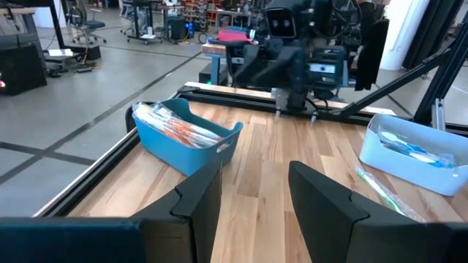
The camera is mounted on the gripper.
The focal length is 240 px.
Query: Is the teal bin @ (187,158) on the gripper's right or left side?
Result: I'm going with left.
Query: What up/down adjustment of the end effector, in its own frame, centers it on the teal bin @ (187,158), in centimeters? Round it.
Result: You'd move 12 cm down.
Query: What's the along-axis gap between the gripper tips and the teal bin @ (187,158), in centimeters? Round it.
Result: I'd say 27 cm.
